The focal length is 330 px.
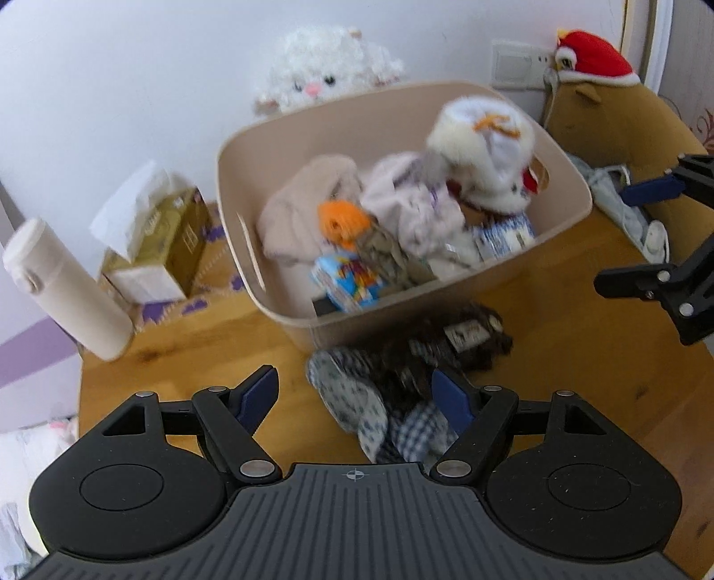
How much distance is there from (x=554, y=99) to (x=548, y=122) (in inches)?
1.90

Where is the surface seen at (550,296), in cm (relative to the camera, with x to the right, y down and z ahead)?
(19.7, -0.5, 28.9)

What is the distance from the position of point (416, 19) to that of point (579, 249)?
0.349 m

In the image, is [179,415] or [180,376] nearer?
[179,415]

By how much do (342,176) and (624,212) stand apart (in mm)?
378

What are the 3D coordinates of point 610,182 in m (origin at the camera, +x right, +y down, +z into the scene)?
(0.367, -0.170, 0.343)

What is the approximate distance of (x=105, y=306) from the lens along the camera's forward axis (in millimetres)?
273

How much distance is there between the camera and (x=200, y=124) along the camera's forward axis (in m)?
0.339

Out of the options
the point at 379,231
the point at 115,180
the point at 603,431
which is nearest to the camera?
the point at 603,431

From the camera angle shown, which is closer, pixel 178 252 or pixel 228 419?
pixel 228 419

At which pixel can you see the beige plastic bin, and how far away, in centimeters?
[562,178], 26.3 centimeters

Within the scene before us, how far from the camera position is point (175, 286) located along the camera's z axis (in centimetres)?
31.9

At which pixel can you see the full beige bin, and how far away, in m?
(417, 299), 0.207 m

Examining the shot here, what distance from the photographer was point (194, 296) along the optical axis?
0.342m

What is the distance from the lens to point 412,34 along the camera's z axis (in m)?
0.318

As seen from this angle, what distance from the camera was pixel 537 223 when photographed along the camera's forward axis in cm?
30.2

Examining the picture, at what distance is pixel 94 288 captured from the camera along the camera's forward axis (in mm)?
259

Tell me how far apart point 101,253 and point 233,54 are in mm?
355

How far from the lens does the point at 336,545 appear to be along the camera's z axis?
42 millimetres
